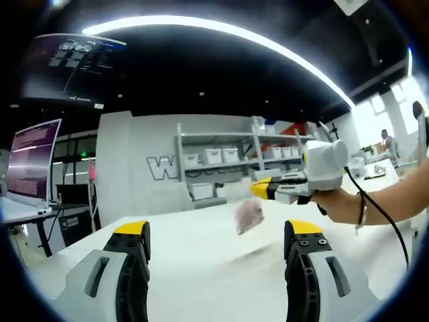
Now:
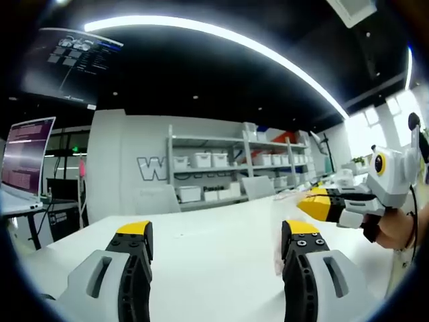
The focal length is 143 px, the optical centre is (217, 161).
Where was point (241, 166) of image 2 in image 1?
[252, 160]
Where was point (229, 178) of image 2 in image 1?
[240, 173]
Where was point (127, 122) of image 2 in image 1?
[134, 123]
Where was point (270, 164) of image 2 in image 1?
[280, 157]
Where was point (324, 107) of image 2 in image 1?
[330, 97]
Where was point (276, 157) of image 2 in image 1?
[286, 149]
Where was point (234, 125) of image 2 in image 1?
[243, 119]
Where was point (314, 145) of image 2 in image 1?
[323, 136]
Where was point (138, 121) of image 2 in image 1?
[145, 122]
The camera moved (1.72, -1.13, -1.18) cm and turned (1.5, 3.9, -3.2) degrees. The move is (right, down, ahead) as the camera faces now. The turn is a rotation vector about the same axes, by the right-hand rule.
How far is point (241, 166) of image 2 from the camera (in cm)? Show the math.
Match in image 1: (252, 160)
Lens distortion: small
Without the rotation = (252, 160) rotated by (-1.5, -3.9, 3.2) degrees = (242, 165)
Shift in x = 242 - 241 = 1 px, too small to triangulate
Estimated depth ≈ 279.7 cm
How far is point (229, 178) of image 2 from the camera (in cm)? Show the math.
Match in image 1: (240, 173)
Lens distortion: small
Without the rotation = (240, 173) rotated by (-1.5, -3.9, 3.2) degrees = (229, 178)
Shift in x = 229 - 229 = 0 px, too small to triangulate
Estimated depth ≈ 338.3 cm
